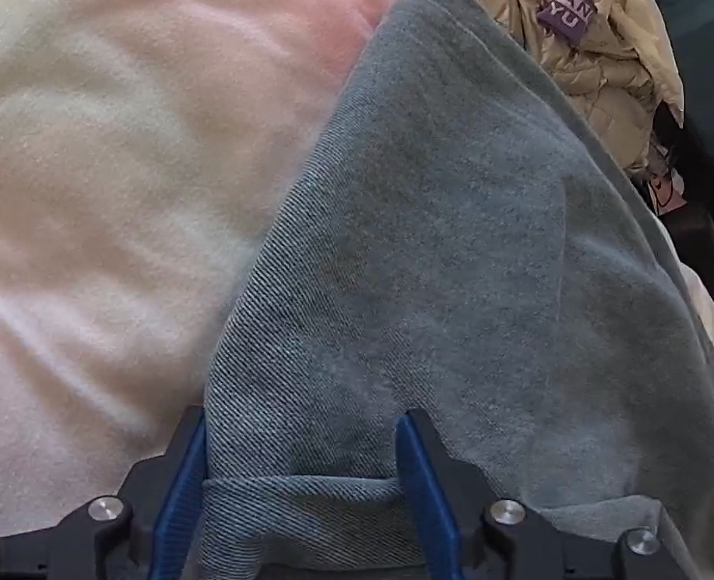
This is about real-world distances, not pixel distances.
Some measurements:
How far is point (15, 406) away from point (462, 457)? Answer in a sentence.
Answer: The direct distance between point (15, 406) and point (462, 457) works out to 4.7 inches.
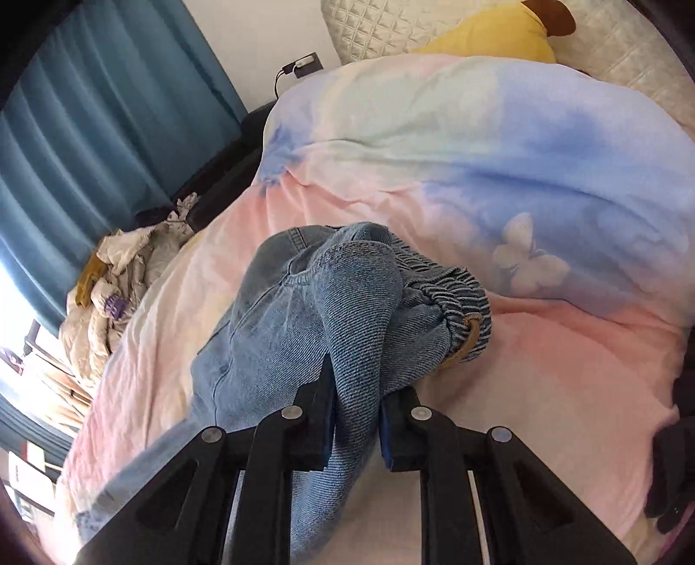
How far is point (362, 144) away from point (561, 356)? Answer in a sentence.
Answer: The direct distance between point (362, 144) and point (561, 356) works out to 14.9 inches.
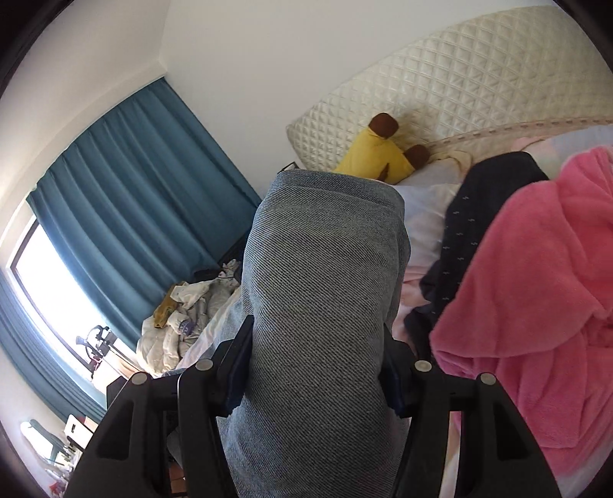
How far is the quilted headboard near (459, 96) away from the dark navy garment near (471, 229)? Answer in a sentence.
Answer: The direct distance between the quilted headboard near (459, 96) and the dark navy garment near (471, 229) works out to 20.6 inches.
